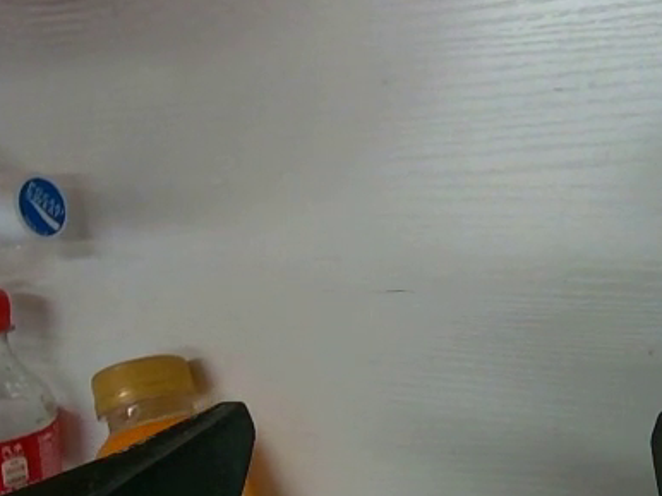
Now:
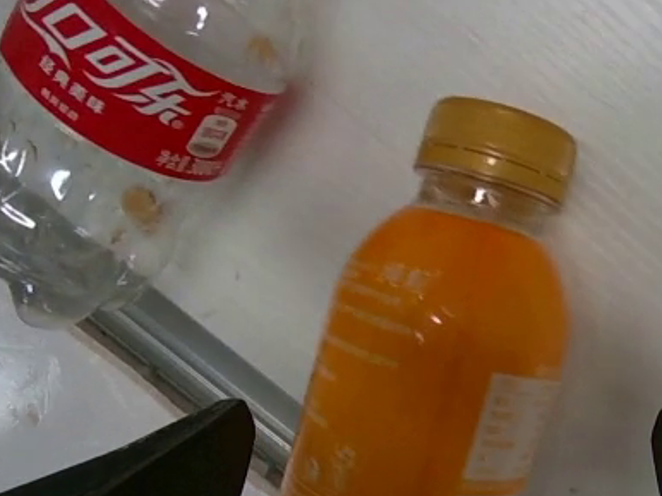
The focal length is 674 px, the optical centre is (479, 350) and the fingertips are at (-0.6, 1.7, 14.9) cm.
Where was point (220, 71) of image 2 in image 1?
out of view
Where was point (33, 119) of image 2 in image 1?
out of view
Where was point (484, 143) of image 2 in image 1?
[117, 387]
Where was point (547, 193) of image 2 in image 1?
[181, 388]
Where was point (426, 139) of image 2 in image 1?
[95, 403]
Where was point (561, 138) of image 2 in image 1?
[162, 357]
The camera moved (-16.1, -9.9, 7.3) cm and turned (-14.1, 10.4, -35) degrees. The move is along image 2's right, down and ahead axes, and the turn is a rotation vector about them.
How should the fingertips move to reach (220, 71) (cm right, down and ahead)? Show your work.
Match in image 1: out of view, so can't triangulate
Depth ≈ 16.5 cm
Right of the camera = (x − centre x) × depth / focal length = (220 − 479) × 16.5 / 674 = -6.3 cm
Down from the camera = (y − centre y) × depth / focal length = (71 − 350) × 16.5 / 674 = -6.8 cm
From the fingertips = (right, down, depth) − fingertips = (-6.3, -6.8, 16.5) − (-0.6, 1.7, 14.9) = (-5.7, -8.5, 1.6) cm
Would the fingertips close on that exact spot? no
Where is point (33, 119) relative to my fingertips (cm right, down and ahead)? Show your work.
Match in image 1: out of view, so can't triangulate
Depth ≈ 16.4 cm
Right of the camera ≈ -11.0 cm
Down from the camera ≈ -5.7 cm
From the fingertips = (right, down, depth) − fingertips = (-11.0, -5.7, 16.4) − (-0.6, 1.7, 14.9) = (-10.4, -7.4, 1.5) cm
Would the fingertips close on that exact spot? no
